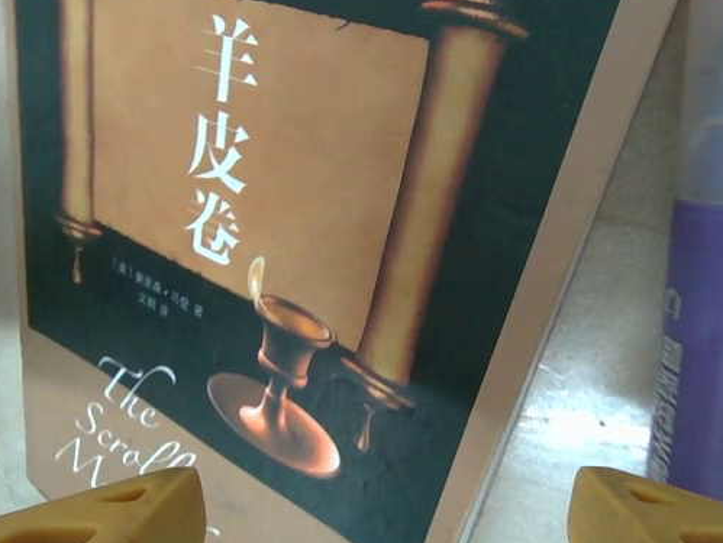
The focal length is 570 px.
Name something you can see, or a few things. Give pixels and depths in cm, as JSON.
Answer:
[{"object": "purple marker", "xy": [722, 306], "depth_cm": 8.7}]

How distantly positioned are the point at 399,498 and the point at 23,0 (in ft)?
0.47

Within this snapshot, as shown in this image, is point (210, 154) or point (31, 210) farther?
point (31, 210)

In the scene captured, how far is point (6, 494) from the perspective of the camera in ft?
0.78

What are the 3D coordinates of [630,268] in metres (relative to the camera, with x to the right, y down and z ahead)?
(0.049, -0.001, 0.101)

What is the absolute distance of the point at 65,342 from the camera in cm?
16.7

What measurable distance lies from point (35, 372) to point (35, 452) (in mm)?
35

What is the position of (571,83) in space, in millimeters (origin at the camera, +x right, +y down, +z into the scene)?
(30, -27, 80)

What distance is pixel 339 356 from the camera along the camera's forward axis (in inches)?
4.48

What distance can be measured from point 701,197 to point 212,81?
0.297 ft

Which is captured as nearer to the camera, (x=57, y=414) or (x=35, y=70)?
(x=35, y=70)

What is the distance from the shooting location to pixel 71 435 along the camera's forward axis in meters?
0.18

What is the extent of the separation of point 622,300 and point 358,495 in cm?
6.6

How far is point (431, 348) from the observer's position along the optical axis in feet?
0.34

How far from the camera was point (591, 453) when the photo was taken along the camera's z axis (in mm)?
113

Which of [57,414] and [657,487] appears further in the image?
[57,414]

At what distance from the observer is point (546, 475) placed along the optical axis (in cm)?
11.9

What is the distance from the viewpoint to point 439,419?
0.10 metres
